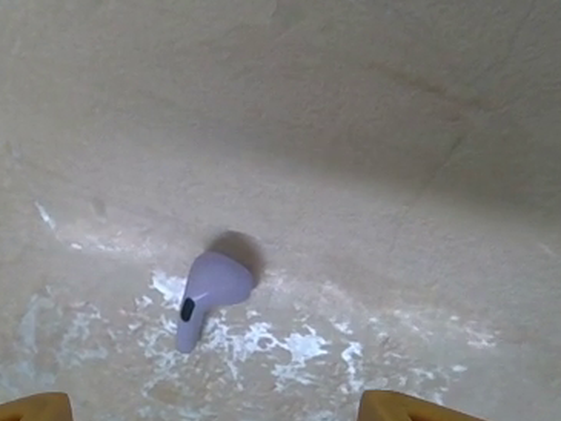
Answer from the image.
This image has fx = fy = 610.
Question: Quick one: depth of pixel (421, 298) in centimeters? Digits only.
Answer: 15.0

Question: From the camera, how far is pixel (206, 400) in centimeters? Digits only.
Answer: 17.3

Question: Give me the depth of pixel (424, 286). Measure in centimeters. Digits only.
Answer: 15.0

